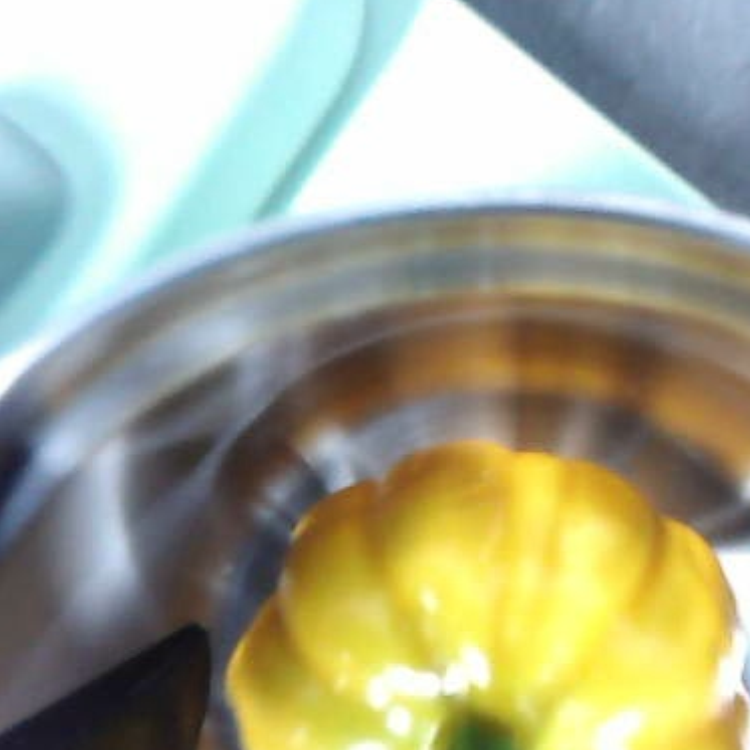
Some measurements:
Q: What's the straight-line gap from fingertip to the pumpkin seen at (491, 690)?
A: 0.4 inches.
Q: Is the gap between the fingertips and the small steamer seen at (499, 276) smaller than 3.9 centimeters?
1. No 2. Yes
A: 1
